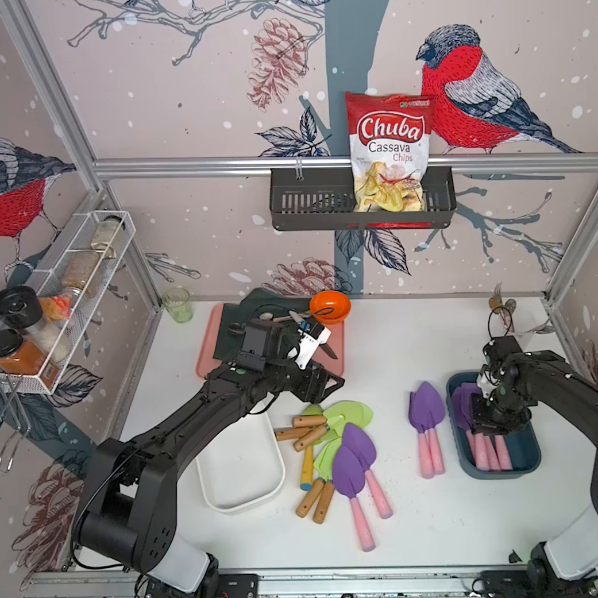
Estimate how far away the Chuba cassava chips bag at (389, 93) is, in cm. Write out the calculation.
Real size: about 17.4 cm
Endpoints: (346, 92), (432, 94)
Size in pixels = sqrt((432 - 346)^2 + (94 - 92)^2) = 86 px
Focal length: about 420 px
Depth = focal length * real size / size in pixels = 420 * 17.4 / 86 = 85.0 cm
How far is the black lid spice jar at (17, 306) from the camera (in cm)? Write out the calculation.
Real size: about 7.0 cm
Endpoints: (0, 289), (34, 323)
Size in pixels = sqrt((34 - 0)^2 + (323 - 289)^2) = 48 px
Depth = focal length * real size / size in pixels = 420 * 7.0 / 48 = 61.2 cm
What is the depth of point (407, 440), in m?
0.94
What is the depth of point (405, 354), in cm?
109.7
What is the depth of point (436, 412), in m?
0.97
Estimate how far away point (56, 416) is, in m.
0.85
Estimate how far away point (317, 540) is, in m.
0.81
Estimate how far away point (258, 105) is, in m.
0.88
